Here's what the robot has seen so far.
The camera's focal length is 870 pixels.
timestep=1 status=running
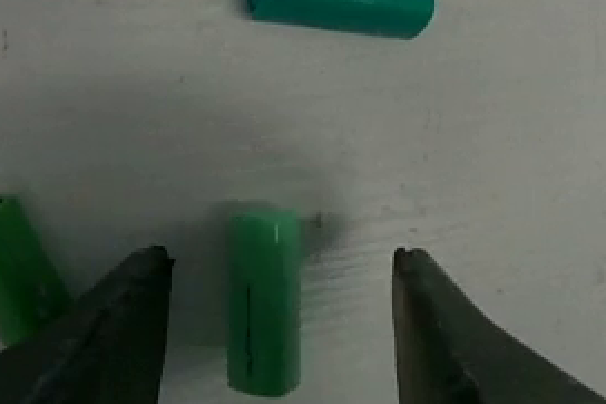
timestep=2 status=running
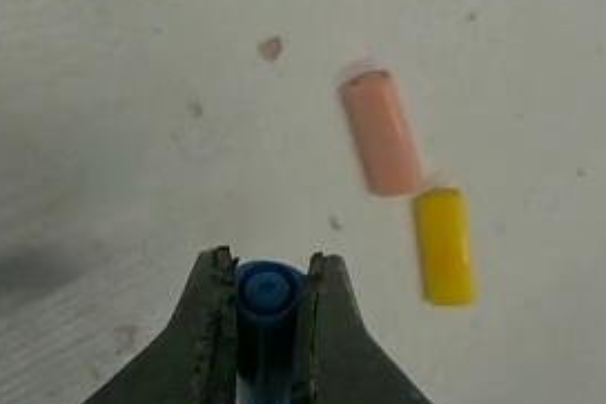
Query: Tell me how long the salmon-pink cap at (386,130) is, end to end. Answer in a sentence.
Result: Measured end to end, the salmon-pink cap at (386,130) is approximately 3.2 cm.
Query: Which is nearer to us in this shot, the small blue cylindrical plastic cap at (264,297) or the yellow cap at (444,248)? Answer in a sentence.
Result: Between the small blue cylindrical plastic cap at (264,297) and the yellow cap at (444,248), the one closer to the camera is the small blue cylindrical plastic cap.
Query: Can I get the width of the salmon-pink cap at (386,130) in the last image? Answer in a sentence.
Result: Measured across, the salmon-pink cap at (386,130) in the last image comes to 1.4 cm.
